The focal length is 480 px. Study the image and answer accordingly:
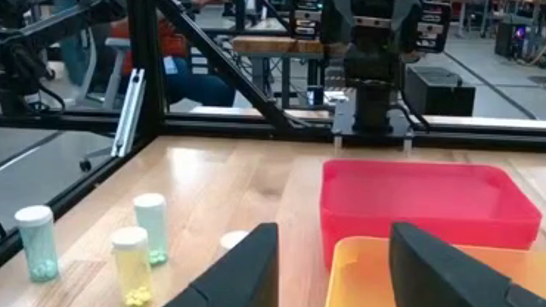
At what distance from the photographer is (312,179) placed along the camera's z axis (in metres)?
0.624

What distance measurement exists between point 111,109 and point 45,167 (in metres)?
0.154

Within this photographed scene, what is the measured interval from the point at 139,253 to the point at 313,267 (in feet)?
0.500

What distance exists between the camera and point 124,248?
1.227 ft

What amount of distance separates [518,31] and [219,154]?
458.7 centimetres

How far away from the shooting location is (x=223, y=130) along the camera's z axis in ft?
2.609

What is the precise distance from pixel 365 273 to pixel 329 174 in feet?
0.544

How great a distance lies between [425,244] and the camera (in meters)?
0.092

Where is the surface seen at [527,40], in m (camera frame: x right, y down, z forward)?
(2.415, -1.071, 4.399)

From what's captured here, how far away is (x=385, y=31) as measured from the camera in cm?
56.7

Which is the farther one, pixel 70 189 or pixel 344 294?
pixel 70 189

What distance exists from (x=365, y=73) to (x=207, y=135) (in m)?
0.281

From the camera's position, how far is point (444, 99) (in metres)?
2.044

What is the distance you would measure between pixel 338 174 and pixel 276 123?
290mm

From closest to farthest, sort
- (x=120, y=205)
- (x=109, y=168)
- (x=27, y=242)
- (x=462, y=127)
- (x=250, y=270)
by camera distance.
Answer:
(x=250, y=270)
(x=27, y=242)
(x=120, y=205)
(x=109, y=168)
(x=462, y=127)

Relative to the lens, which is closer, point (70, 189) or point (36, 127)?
point (70, 189)

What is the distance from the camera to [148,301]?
1.262 ft

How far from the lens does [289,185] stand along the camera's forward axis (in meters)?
0.608

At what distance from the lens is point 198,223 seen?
1.671ft

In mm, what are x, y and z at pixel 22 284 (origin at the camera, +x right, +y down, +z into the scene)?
(-210, 110, 407)

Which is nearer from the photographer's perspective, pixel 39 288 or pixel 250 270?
pixel 250 270

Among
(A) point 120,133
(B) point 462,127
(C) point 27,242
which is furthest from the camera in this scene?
(B) point 462,127

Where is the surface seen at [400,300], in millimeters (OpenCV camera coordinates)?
(27, 31, 99)
